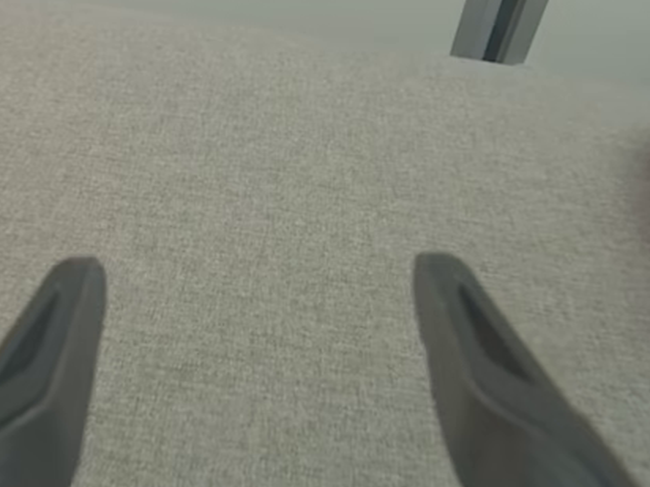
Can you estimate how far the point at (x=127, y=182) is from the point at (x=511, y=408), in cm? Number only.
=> 21
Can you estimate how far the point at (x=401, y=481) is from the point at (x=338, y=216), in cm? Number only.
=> 10
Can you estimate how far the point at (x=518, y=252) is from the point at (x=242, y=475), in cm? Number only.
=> 13
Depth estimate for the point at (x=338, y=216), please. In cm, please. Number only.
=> 26
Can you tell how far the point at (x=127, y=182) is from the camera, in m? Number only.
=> 0.26
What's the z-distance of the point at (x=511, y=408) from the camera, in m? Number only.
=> 0.08
